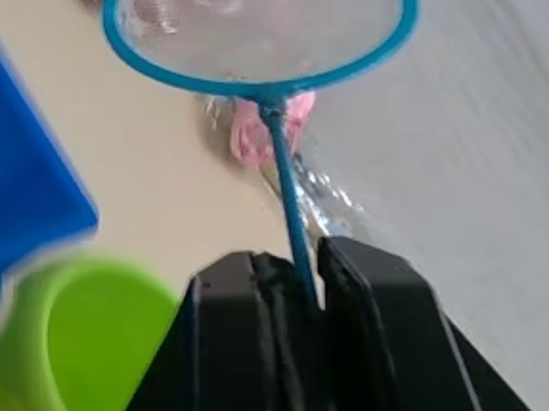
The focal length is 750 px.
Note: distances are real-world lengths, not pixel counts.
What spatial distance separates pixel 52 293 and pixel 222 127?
1.419ft

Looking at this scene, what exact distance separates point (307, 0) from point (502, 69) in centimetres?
57.9

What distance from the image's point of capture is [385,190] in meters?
0.769

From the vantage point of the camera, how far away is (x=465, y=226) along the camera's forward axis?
0.765 m

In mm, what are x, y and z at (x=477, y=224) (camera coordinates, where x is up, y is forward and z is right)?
(-20, 763, 198)

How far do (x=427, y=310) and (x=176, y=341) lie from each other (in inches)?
0.92

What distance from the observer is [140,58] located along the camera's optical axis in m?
0.179

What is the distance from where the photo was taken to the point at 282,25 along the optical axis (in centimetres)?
17.6

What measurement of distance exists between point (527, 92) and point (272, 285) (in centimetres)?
68.3

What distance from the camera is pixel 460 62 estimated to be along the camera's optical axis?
0.726m

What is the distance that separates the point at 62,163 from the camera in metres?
0.320

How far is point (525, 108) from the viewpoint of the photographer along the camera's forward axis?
0.722m

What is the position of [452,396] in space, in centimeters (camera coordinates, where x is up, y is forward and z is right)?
(-1.6, 6.3, 1.5)

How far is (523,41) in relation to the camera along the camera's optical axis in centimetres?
70.4

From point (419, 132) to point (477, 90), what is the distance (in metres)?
0.064

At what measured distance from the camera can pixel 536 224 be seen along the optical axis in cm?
75.1

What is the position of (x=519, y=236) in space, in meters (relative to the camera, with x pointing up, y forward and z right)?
(-0.031, 0.757, 0.237)
